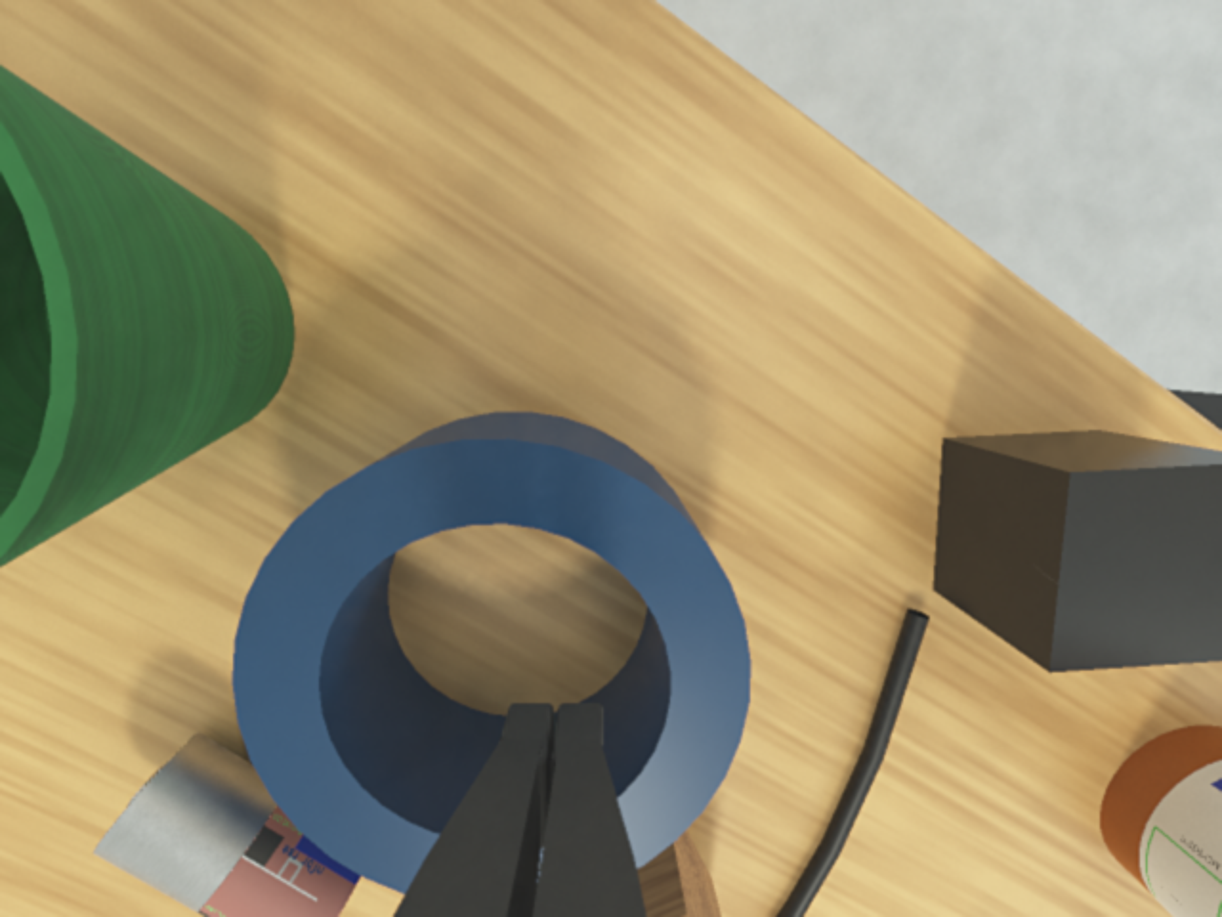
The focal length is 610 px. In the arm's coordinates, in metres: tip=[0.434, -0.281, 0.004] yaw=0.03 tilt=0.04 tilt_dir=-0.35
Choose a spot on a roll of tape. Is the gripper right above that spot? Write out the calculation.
Roll of tape: pixel (424, 747)
Going straight down, the gripper lands at: (563, 625)
Error right in the image ≈ -0.036 m
Error up in the image ≈ -0.021 m
Image right, in the arm's axes = (cos(yaw), sin(yaw)) = (cos(0.03), sin(0.03)) = (1.000, 0.030)
Image up, in the arm's axes = (-sin(yaw), cos(yaw)) = (-0.030, 1.000)
Move = error right × image right + error up × image up = -0.036 × (1.000, 0.030) + (-0.021) × (-0.030, 1.000) = (-0.035, -0.022) m
Goal = tip + move = (0.434, -0.281) + (-0.035, -0.022) = (0.399, -0.303) m
Length of the move = √((-0.035)² + (-0.022)²) = 0.041 m
Lined up (within 0.02 m)? 0.041 ≥ 0.02, so no
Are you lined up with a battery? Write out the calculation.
Battery: pixel (222, 841)
Going straight down, the gripper lands at: (563, 625)
Error right in the image ≈ -0.088 m
Error up in the image ≈ -0.043 m
Image right, in the arm's axes = (cos(yaw), sin(yaw)) = (cos(0.03), sin(0.03)) = (1.000, 0.030)
Image up, in the arm's axes = (-sin(yaw), cos(yaw)) = (-0.030, 1.000)
Move = error right × image right + error up × image up = -0.088 × (1.000, 0.030) + (-0.043) × (-0.030, 1.000) = (-0.087, -0.046) m
Goal = tip + move = (0.434, -0.281) + (-0.087, -0.046) = (0.347, -0.327) m
Length of the move = √((-0.087)² + (-0.046)²) = 0.098 m
Lined up (within 0.02 m)? 0.098 ≥ 0.02, so no
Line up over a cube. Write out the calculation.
Cube: pixel (1085, 547)
Going straight down, the gripper lands at: (563, 625)
Error right in the image ≈ 0.116 m
Error up in the image ≈ 0.041 m
Image right, in the arm's axes = (cos(yaw), sin(yaw)) = (cos(0.03), sin(0.03)) = (1.000, 0.030)
Image up, in the arm's axes = (-sin(yaw), cos(yaw)) = (-0.030, 1.000)
Move = error right × image right + error up × image up = 0.116 × (1.000, 0.030) + 0.041 × (-0.030, 1.000) = (0.115, 0.044) m
Goal = tip + move = (0.434, -0.281) + (0.115, 0.044) = (0.549, -0.237) m
Length of the move = √(0.115² + 0.044²) = 0.123 m
Lined up already (within 0.02 m)? 0.123 ≥ 0.02, so no
